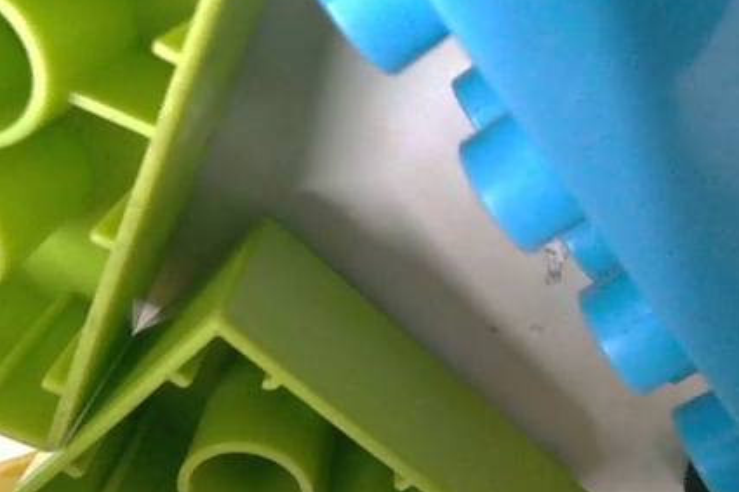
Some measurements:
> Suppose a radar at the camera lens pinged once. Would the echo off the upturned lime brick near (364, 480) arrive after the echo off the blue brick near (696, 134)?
yes
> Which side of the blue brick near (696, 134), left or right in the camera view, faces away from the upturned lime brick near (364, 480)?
right
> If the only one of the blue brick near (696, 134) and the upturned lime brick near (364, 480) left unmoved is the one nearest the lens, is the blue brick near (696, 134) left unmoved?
yes
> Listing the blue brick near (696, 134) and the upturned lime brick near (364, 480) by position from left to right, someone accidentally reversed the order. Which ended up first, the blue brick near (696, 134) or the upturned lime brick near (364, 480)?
the blue brick
